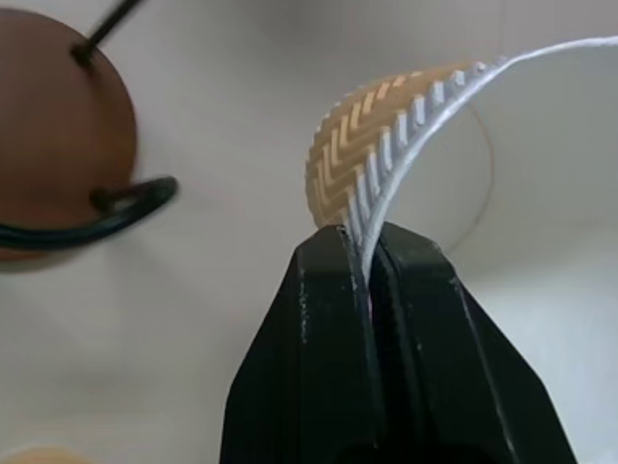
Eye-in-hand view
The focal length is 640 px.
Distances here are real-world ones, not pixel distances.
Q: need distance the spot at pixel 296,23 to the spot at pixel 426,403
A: 12 in
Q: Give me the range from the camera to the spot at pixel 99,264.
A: 11 in
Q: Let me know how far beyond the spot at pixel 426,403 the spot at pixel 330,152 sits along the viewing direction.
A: 2 in
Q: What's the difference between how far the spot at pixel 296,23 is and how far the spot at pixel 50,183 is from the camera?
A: 3 in
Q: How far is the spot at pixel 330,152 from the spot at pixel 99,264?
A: 8 in
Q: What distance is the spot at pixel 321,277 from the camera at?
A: 3 in
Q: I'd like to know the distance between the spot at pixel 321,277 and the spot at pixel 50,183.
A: 9 in
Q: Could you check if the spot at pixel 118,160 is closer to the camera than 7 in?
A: no
